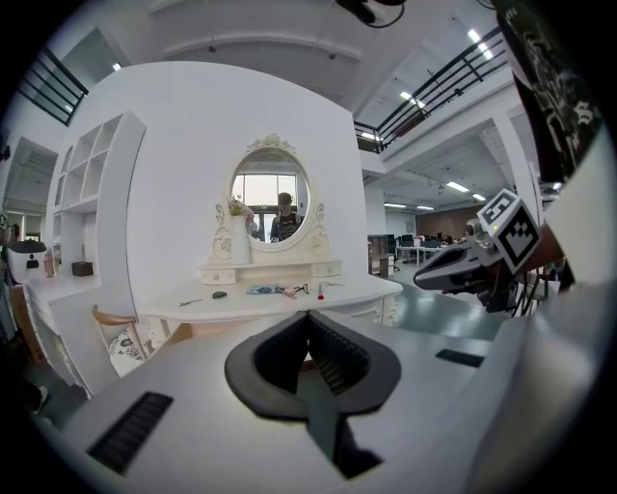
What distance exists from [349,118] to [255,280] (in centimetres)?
140.0

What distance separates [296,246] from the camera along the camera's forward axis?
2.714 ft

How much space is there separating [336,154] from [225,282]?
103.9 cm

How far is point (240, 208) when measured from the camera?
64.9 centimetres

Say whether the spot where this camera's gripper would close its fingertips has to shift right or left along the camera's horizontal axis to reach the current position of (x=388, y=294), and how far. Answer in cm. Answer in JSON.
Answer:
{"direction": "right", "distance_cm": 30.2}

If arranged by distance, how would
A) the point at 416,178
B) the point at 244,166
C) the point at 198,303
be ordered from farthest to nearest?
the point at 416,178 → the point at 244,166 → the point at 198,303

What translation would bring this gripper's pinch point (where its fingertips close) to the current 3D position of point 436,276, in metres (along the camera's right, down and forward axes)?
(0.174, -0.007, 0.053)

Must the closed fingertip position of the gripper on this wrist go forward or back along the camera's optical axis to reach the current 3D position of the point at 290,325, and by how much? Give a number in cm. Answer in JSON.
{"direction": "back", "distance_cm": 2.0}

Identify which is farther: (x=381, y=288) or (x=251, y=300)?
(x=381, y=288)

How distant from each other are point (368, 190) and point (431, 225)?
10.735 feet

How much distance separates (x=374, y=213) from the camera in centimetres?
420.6

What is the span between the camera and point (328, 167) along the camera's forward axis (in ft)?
2.910

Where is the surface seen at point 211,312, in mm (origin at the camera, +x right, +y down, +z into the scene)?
(-281, 202, 360)

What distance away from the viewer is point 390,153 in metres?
2.697

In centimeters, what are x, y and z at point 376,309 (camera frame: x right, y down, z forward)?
(25.6, 24.3, 48.2)

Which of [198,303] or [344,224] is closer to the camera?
[198,303]

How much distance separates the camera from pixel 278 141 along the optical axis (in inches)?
30.28

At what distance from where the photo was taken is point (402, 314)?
181.3 centimetres

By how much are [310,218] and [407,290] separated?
2.964 m

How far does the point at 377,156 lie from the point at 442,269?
3868 mm

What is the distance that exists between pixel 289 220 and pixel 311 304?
544 mm

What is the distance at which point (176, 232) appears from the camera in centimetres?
67.0

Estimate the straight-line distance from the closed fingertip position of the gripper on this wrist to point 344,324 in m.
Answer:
0.031

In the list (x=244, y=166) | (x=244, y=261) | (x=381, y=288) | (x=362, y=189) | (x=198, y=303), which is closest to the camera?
(x=198, y=303)

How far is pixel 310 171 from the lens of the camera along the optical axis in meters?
0.841

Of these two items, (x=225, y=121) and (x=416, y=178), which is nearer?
(x=225, y=121)

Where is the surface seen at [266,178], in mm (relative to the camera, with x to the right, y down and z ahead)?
(-244, -395, 814)
